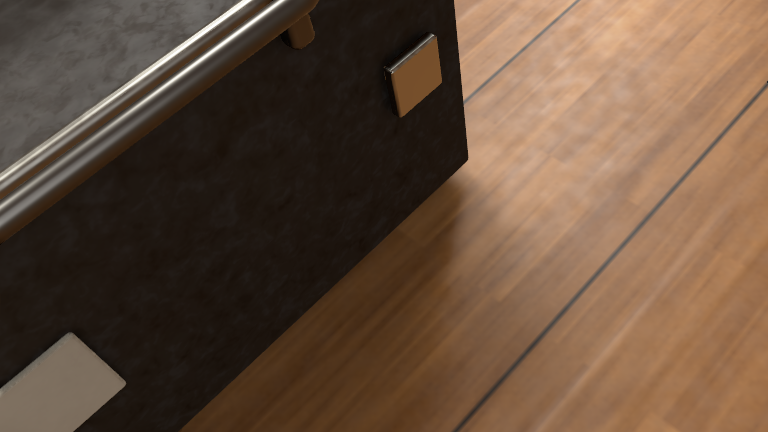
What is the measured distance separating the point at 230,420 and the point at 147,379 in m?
0.308

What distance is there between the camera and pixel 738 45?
2.178 meters

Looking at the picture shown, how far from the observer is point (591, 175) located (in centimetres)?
198.4

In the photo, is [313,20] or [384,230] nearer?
[313,20]

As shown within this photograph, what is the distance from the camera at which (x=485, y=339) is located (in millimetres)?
1752

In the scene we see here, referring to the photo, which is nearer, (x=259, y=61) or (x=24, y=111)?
(x=24, y=111)

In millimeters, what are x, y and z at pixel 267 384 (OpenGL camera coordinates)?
(-282, -408, -1771)

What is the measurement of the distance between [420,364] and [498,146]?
2.290 ft

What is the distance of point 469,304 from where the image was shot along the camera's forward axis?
181.3 cm

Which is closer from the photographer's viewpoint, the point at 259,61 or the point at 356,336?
the point at 259,61

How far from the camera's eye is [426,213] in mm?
1995

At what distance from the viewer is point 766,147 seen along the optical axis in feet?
6.398

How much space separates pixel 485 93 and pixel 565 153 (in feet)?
1.092

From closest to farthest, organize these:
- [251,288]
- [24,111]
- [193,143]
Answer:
[24,111]
[193,143]
[251,288]

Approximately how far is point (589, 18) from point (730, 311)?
1080 millimetres

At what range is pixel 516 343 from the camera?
68.26 inches

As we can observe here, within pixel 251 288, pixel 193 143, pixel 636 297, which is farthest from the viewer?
pixel 636 297

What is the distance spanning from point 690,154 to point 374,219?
0.884 metres

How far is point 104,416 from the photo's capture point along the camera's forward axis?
1.453 m

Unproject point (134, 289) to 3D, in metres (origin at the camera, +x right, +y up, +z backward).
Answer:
(-0.453, -0.133, -1.328)

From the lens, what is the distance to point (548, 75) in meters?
2.225

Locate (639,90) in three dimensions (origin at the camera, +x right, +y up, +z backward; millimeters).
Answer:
(745, 366, -2135)

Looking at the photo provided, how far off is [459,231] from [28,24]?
1.121 metres
